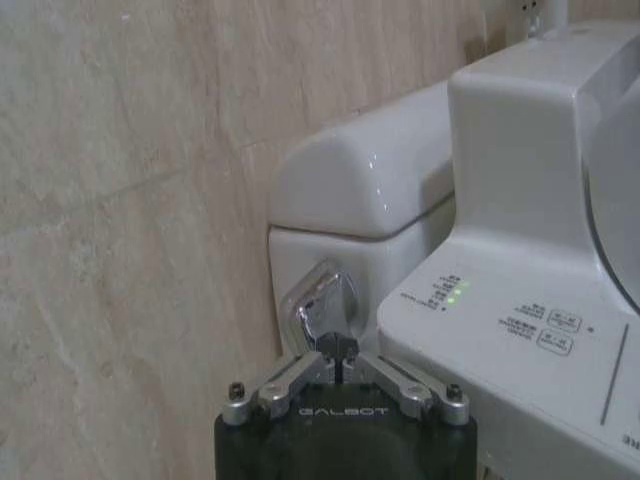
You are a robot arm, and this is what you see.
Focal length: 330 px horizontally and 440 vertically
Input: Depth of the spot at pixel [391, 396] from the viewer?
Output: 0.12 metres
